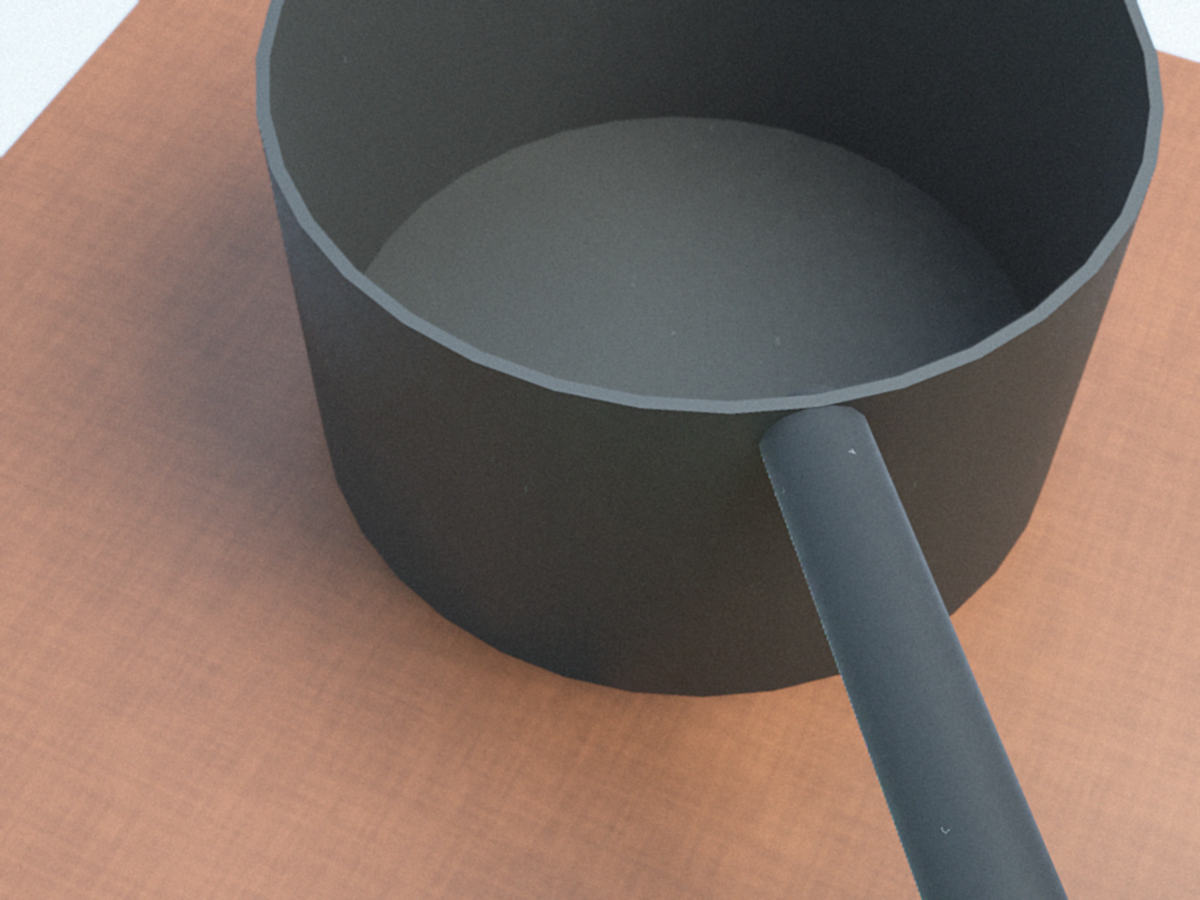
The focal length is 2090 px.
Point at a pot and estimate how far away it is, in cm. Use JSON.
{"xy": [718, 279], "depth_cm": 57.0}
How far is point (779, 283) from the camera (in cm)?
57.0
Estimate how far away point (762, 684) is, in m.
0.49
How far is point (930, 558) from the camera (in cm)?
47.4
